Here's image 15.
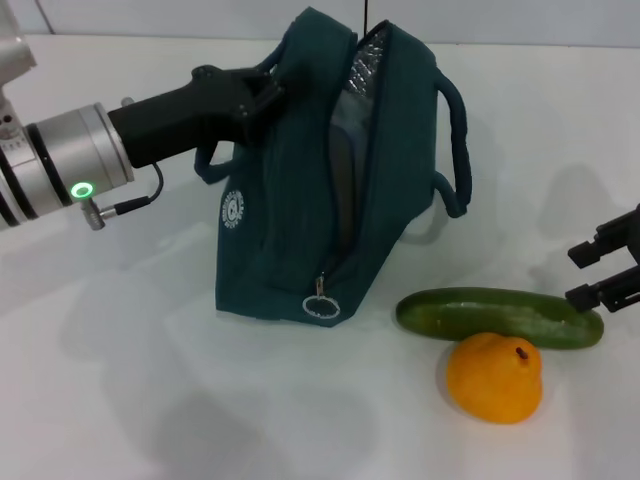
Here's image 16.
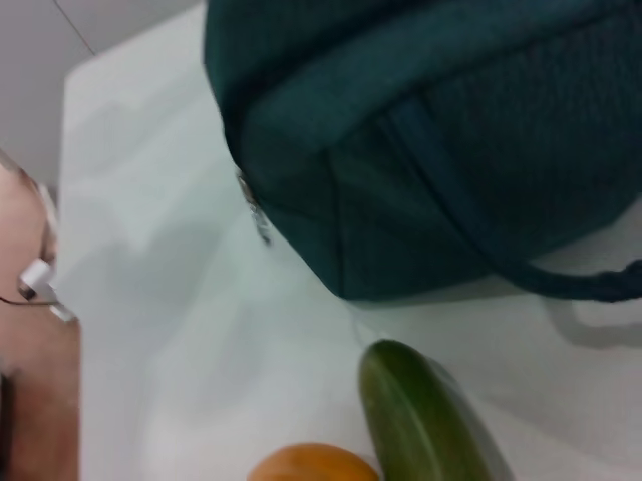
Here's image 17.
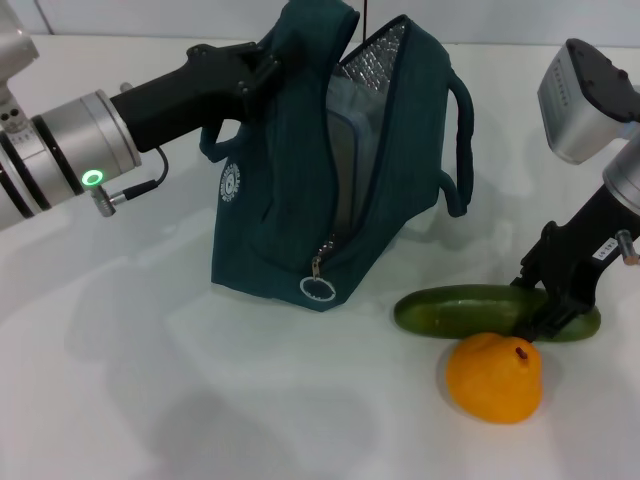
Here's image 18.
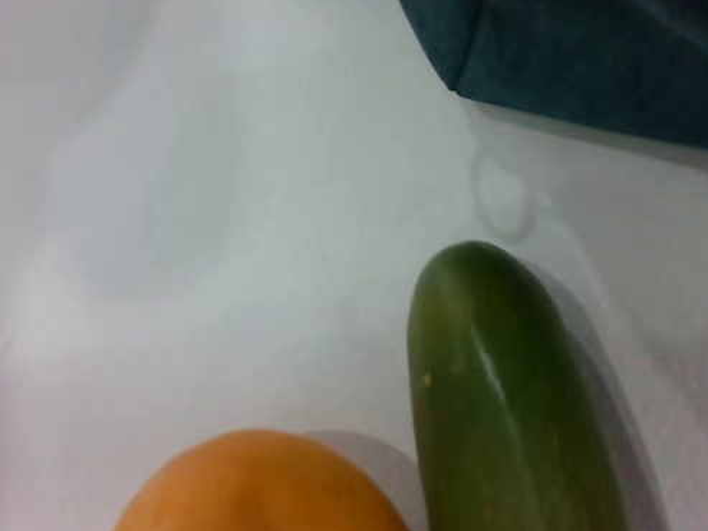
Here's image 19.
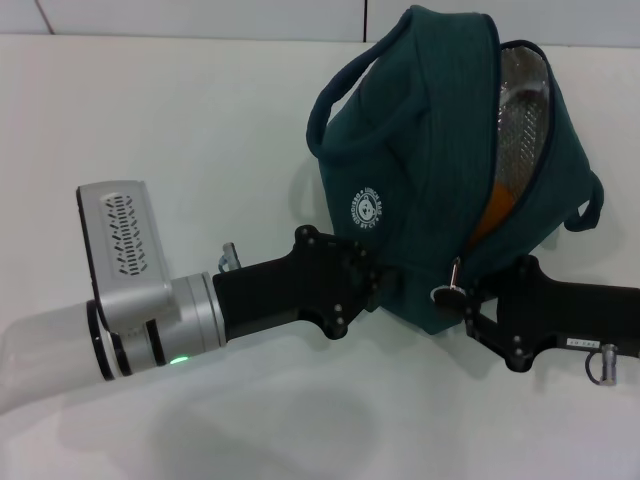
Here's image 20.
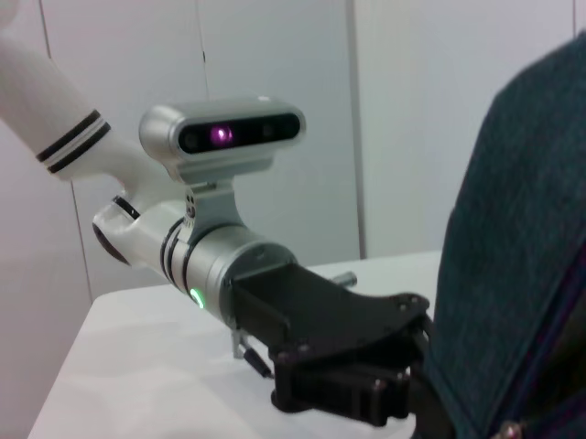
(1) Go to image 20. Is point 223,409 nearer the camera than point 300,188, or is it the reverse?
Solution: Point 223,409
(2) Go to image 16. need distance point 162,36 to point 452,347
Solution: About 517 millimeters
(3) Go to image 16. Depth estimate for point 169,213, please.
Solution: About 477 millimeters
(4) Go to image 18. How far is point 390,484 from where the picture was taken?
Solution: About 235 millimeters
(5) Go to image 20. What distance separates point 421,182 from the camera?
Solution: About 1005 millimeters
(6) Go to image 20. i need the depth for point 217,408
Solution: About 410 millimeters
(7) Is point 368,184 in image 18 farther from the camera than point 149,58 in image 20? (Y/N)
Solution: N
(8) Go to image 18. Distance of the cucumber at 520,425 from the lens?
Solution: About 193 millimeters
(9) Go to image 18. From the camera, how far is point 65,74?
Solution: About 307 millimeters
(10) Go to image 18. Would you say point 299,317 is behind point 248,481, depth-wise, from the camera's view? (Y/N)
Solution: Y
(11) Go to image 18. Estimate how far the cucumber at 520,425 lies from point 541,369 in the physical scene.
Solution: About 15 millimeters
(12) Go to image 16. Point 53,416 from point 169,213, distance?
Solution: About 953 millimeters
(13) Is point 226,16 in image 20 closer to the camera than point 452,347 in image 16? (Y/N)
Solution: N
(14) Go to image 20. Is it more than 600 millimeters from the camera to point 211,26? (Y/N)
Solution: Y
